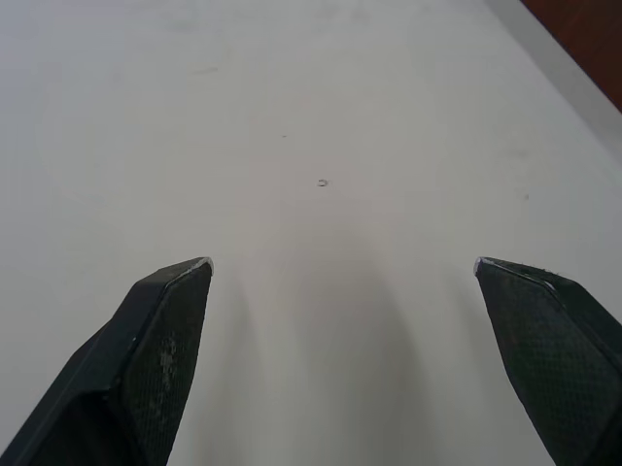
Weighing the surface at <556, 296> against the surface at <577, 38> for camera distance, the nearer is the surface at <556, 296>.
Weighing the surface at <328, 198> against the surface at <152, 385> for camera distance, the nearer is the surface at <152, 385>.
Weighing the surface at <172, 304> against the surface at <369, 250> for camera distance, the nearer is the surface at <172, 304>.
The surface at <575, 320> sits 6.4 cm from the camera.
The surface at <328, 198> lies at a distance from the surface at <152, 385> of about 9.8 cm.
The surface at <575, 320> and the surface at <556, 296> are 0.6 cm apart.
